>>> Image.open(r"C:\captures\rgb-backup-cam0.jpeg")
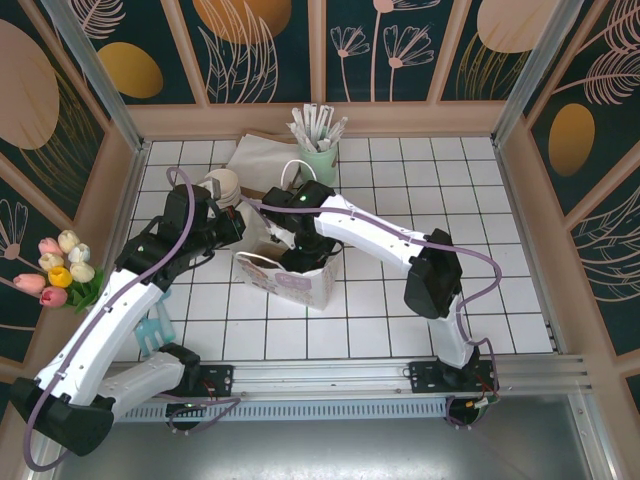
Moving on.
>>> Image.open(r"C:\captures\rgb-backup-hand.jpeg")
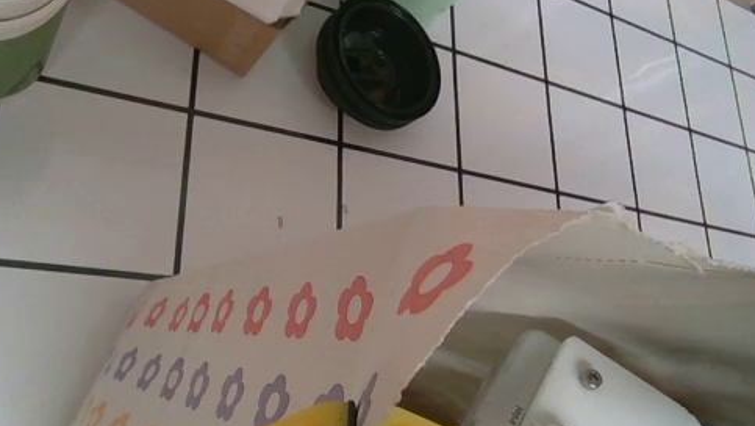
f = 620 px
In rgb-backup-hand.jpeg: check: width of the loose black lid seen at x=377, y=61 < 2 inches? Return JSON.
{"value": false}

